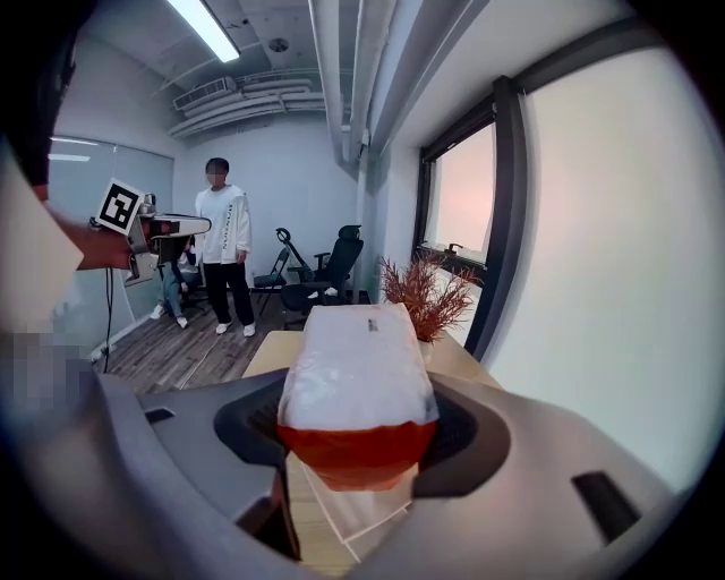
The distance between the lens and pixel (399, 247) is 1.47m.
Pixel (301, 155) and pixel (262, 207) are 0.94m apart.
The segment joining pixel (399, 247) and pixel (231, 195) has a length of 1.54m.
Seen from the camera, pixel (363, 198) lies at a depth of 1.83m.
